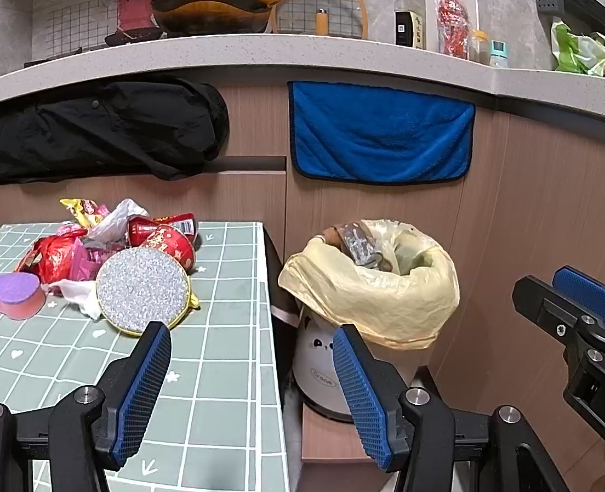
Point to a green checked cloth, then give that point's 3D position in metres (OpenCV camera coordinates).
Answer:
(194, 396), at (-0.089, 0.132, 0.261)

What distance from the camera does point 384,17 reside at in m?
0.935

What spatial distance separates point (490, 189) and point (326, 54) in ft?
1.347

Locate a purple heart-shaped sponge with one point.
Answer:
(9,295)

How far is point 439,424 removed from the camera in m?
0.070

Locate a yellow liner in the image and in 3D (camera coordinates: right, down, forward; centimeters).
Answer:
[370, 292], at (8.7, 5.9, 42.3)

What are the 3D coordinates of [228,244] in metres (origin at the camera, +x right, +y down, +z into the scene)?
(-0.116, -0.002, 0.519)

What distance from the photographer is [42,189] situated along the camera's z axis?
532 mm

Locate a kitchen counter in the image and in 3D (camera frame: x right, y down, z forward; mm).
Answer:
(304, 59), at (12, -293, 476)

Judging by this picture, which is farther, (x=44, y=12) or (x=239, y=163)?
(x=44, y=12)

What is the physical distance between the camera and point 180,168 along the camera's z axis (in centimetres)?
54.5

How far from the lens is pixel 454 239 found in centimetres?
67.5

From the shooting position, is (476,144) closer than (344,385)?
No

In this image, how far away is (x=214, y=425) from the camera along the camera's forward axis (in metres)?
0.236

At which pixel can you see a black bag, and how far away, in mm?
[96,133], 482 mm

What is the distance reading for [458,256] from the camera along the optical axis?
0.695 meters

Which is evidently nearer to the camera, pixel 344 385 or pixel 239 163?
pixel 344 385

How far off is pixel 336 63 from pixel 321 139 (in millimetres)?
132

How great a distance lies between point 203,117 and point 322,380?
0.468 m

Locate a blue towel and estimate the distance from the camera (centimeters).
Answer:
(381, 133), 55.5 centimeters

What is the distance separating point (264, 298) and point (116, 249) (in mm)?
212

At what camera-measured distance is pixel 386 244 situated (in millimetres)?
569

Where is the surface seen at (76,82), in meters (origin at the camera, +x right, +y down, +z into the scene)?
(-0.386, -0.291, 0.441)
